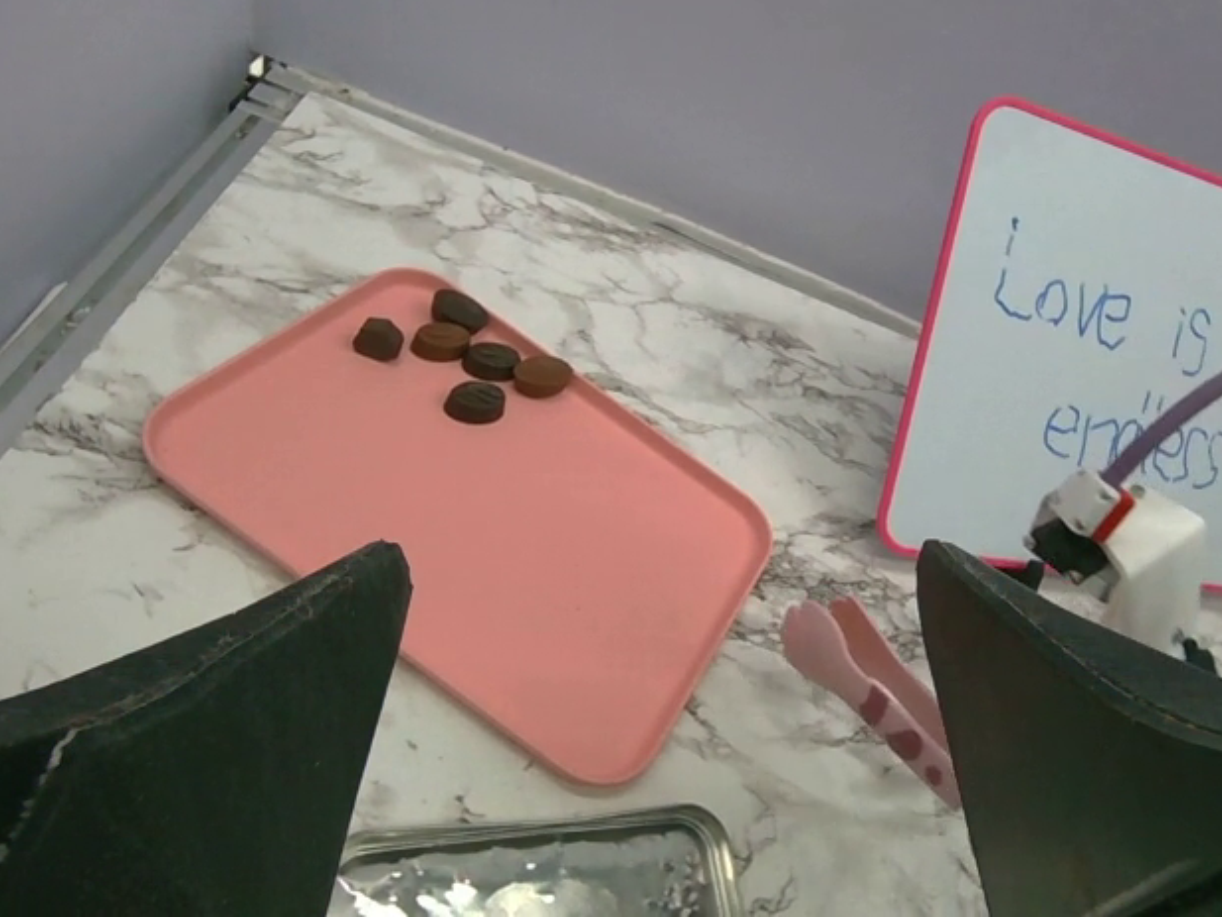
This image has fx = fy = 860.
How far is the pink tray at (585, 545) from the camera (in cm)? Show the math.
Actual span: about 31.0 cm
Opposite edges: (260, 343), (702, 672)
Apparent span = sqrt((702 - 260)^2 + (672 - 343)^2) = 551 px
Distance from the camera = focal length * actual span / apparent span = 860 * 31.0 / 551 = 48.4 cm
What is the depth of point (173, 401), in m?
0.44
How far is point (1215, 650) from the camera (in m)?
0.69
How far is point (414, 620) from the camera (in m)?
0.43
